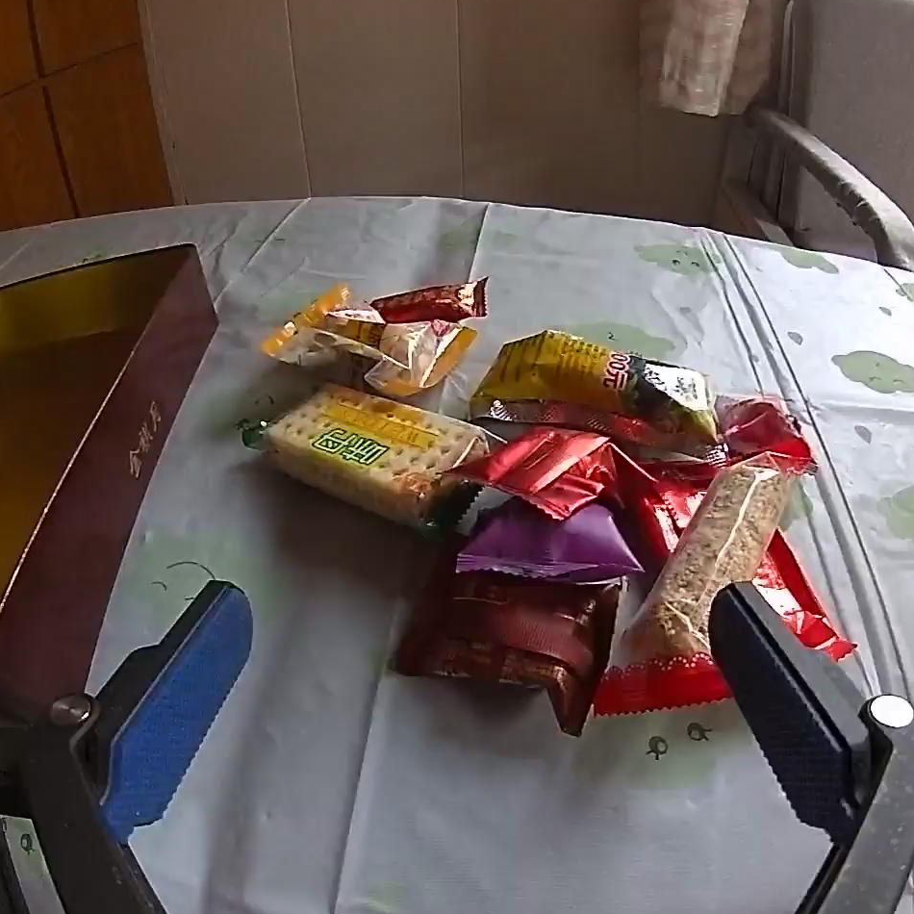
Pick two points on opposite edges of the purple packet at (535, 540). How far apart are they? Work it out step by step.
Real size ≈ 4.9 cm
Edge pixels: (470, 538), (625, 544)
Size in the image = √((625 - 470)² + (544 - 538)²) = 155 px
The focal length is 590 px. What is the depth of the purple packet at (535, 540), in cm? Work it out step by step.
Depth = focal length × real size / size in the image = 590 × 4.9 / 155 = 18.7 cm
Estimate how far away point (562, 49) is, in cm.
108.5
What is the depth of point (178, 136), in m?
1.30
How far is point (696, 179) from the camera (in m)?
1.23
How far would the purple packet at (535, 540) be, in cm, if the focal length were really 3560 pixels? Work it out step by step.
Depth = focal length × real size / size in the image = 3560 × 4.9 / 155 = 112.5 cm
